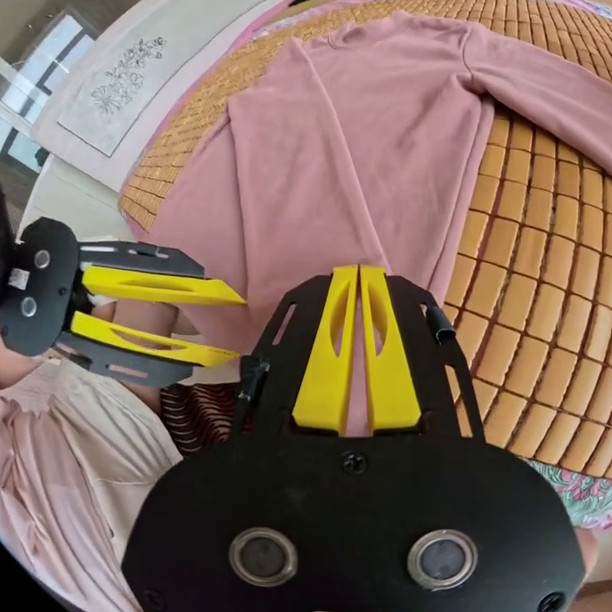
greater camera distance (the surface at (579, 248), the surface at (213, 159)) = surface at (213, 159)
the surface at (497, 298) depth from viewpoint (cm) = 13.9
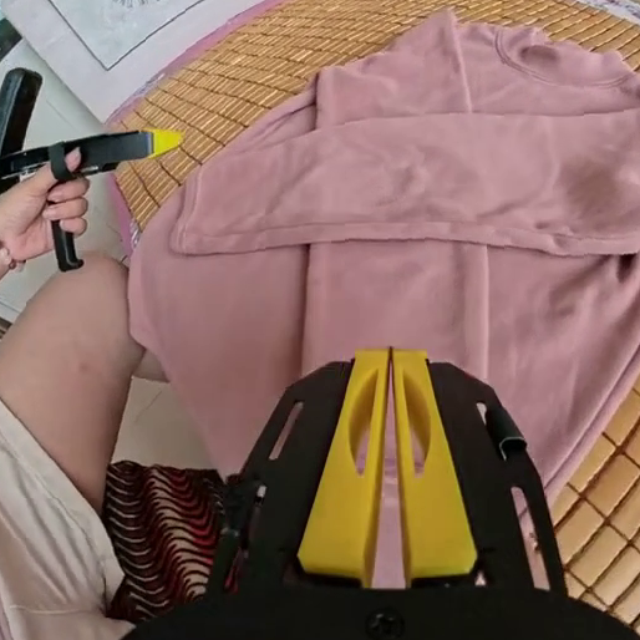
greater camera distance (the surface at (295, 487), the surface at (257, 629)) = surface at (295, 487)
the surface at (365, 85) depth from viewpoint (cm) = 35.4
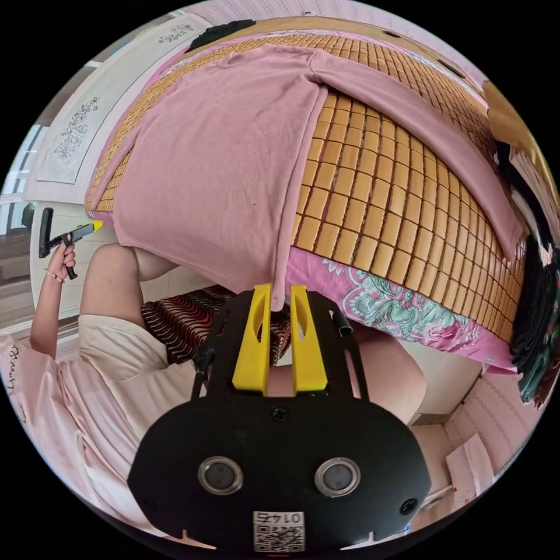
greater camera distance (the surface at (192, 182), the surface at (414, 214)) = surface at (192, 182)
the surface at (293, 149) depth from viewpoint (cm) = 16.9
